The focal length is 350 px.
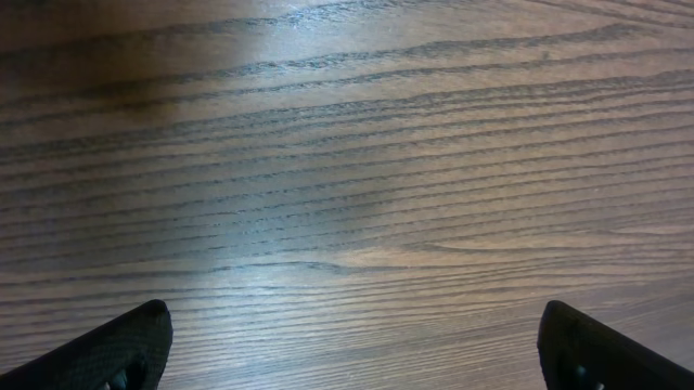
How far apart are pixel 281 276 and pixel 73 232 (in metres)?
0.088

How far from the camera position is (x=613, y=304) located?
28.0cm

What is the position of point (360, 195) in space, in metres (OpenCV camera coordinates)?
(0.006, 0.000, 0.168)

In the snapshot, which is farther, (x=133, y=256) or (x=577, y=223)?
(x=577, y=223)

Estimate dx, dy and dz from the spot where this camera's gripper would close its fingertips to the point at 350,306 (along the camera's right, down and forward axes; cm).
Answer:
(0.3, 2.8, 10.2)

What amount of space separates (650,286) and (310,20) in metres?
0.334

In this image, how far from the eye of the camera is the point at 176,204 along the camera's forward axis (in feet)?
0.473

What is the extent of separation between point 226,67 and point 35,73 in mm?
59

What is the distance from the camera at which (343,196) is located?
0.165 m

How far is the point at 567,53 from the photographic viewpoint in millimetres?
167

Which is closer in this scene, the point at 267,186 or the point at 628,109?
the point at 267,186

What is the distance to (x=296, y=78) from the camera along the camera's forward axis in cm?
13.7

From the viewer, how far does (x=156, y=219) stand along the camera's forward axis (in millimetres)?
145

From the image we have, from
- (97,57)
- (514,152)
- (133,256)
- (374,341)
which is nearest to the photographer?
(97,57)

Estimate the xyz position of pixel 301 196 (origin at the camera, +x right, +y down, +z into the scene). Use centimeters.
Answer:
(-2.1, 0.0, 15.9)

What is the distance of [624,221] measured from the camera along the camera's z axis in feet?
0.777

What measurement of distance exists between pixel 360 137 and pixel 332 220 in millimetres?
42

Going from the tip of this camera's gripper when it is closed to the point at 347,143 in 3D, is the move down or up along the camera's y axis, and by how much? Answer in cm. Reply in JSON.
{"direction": "up", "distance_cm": 5.7}

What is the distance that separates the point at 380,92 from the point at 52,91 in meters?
0.117

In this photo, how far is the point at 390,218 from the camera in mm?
179

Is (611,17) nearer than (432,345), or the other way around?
(611,17)

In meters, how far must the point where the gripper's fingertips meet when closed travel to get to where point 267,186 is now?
0.076

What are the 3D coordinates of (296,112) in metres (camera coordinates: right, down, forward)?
(-0.021, -0.034, 0.142)

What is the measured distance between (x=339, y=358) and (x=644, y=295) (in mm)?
262

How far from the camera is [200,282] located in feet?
0.536

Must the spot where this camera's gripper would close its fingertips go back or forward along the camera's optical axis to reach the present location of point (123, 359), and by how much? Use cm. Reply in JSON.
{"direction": "back", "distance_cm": 1.8}

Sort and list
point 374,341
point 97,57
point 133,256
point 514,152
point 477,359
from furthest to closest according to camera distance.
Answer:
point 477,359, point 374,341, point 514,152, point 133,256, point 97,57
